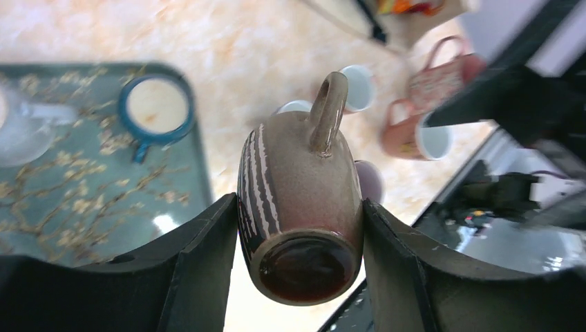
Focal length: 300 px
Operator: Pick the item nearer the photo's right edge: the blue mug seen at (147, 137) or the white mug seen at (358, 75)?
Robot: the white mug
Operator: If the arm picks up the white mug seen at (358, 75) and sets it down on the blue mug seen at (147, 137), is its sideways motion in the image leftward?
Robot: yes
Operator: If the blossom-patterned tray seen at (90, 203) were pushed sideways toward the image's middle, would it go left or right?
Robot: right
